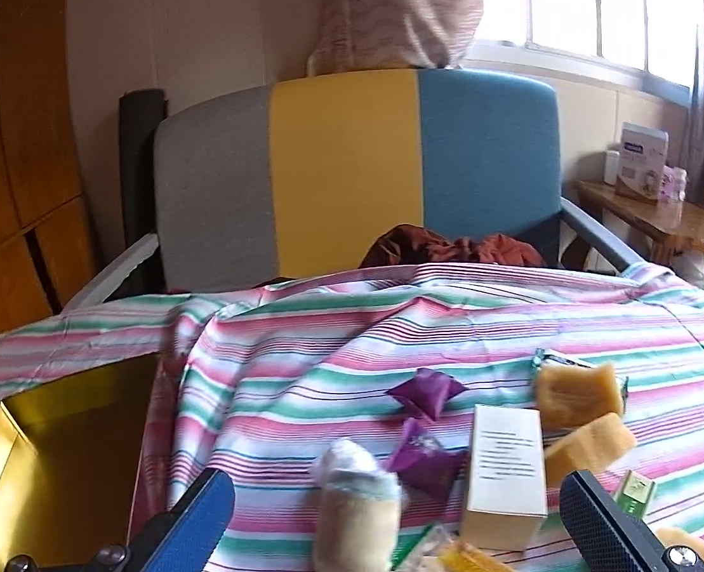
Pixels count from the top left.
How far does the camera sit from point column 595, row 195? Measure in cm. Answer in a sentence.
Point column 595, row 195 appears at a camera distance of 99.1 centimetres.
How far are point column 491, row 53 and point column 595, row 195 from each other? Measure in cm. Answer in a sentence.
The actual distance between point column 491, row 53 and point column 595, row 195 is close to 58.1 centimetres.
Point column 590, row 152 vs point column 542, row 353, which is nearer the lens? Answer in a sentence.
Point column 590, row 152 and point column 542, row 353 differ in depth, and the closer of them is point column 542, row 353.
